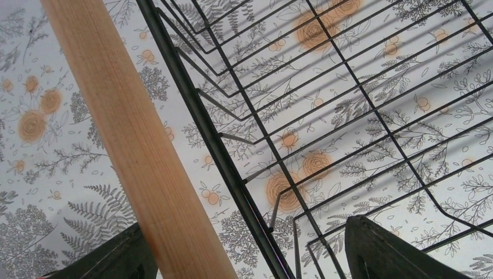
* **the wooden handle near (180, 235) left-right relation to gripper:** left
